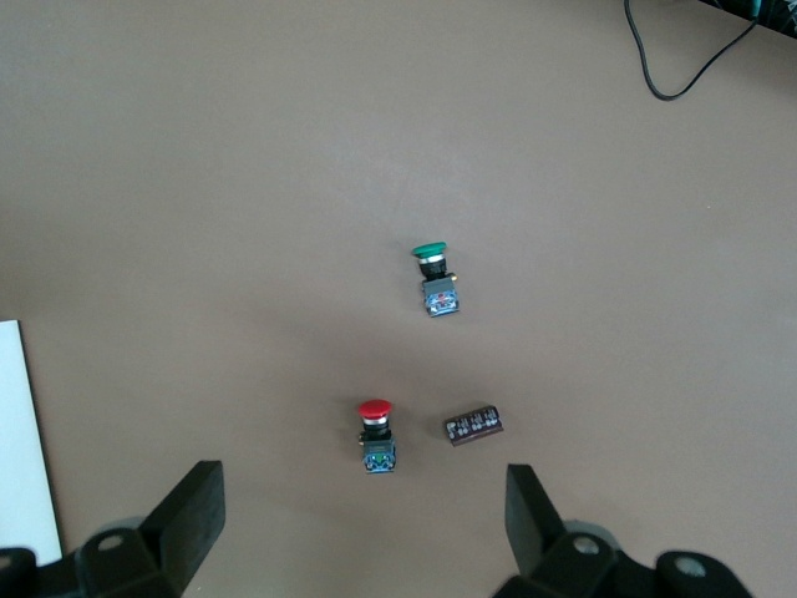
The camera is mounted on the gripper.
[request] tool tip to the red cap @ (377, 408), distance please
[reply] 15.3 inches
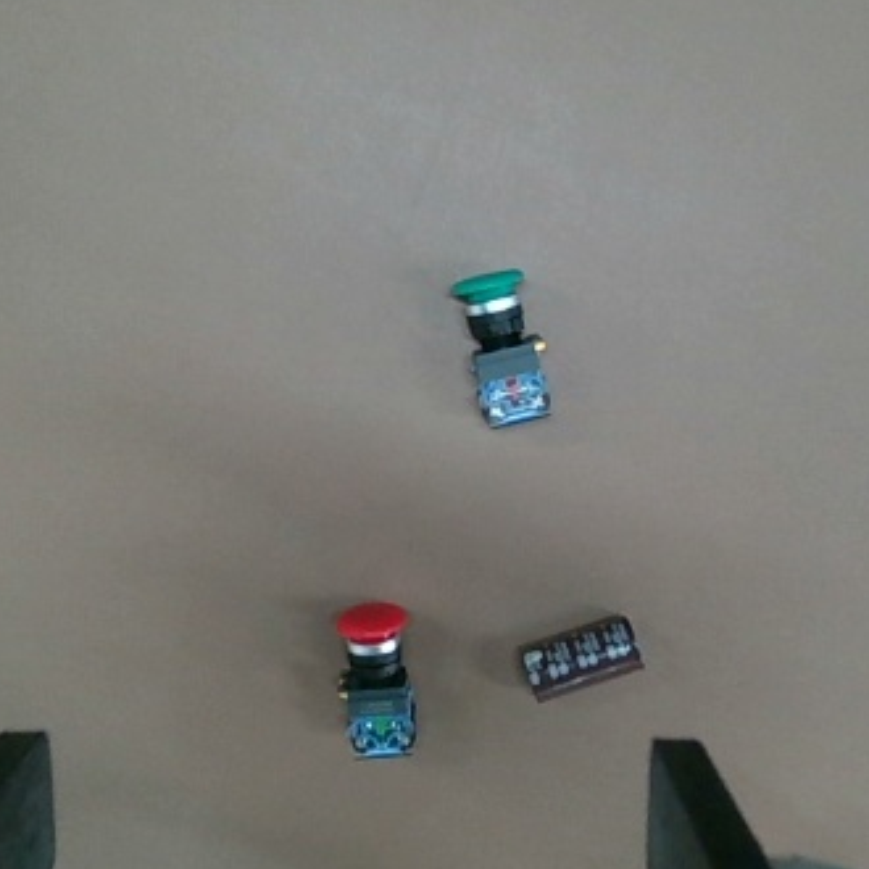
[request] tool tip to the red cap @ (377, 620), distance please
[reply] 15.3 inches
